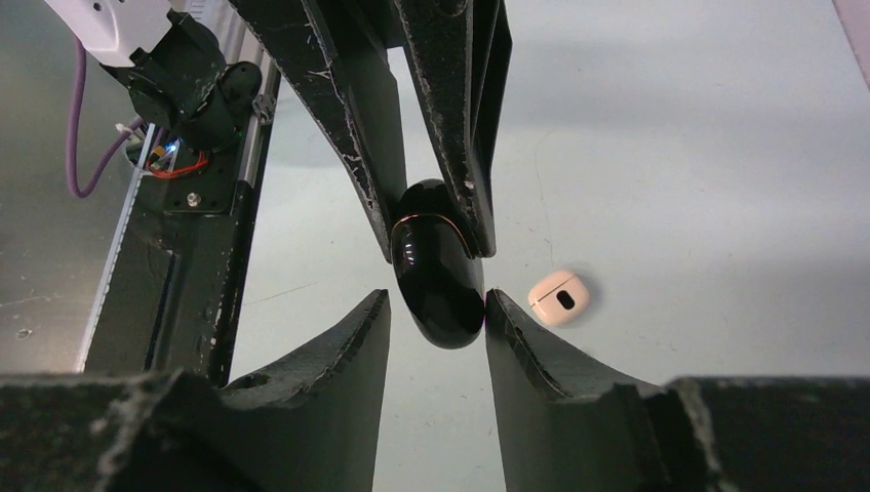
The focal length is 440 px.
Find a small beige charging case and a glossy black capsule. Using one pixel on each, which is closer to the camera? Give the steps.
Small beige charging case: pixel (560, 294), depth ≈ 41.0 cm
Glossy black capsule: pixel (439, 272), depth ≈ 12.7 cm
Comparison: 12.7 < 41.0
Closer: glossy black capsule
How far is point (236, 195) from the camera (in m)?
0.476
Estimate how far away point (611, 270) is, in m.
0.442
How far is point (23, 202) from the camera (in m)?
0.480
